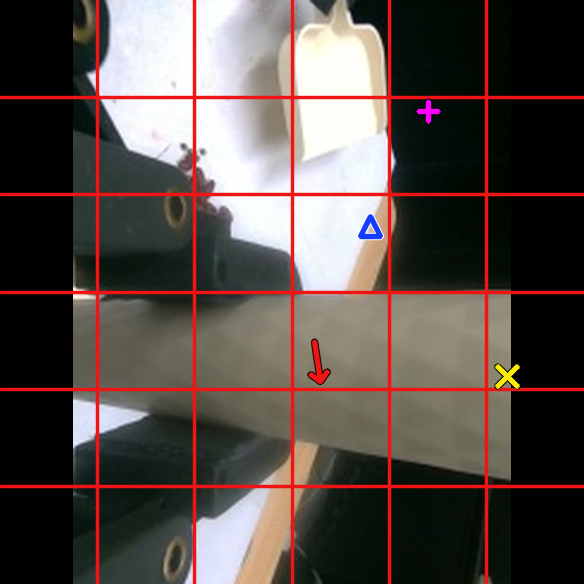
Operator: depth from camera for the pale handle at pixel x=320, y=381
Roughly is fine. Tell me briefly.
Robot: About 73 millimeters.
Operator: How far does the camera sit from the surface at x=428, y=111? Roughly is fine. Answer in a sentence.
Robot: It's about 1364 millimeters away.
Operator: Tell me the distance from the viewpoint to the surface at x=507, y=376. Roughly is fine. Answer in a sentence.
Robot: The surface at x=507, y=376 sits about 62 millimeters away.
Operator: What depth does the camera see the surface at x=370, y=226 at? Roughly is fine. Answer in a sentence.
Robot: It's roughly 722 millimeters from the lens.
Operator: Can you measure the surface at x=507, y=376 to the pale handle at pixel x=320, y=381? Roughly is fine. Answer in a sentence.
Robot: My estimate is 24 millimeters.
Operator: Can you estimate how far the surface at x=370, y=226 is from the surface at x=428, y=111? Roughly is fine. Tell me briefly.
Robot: approx 781 millimeters
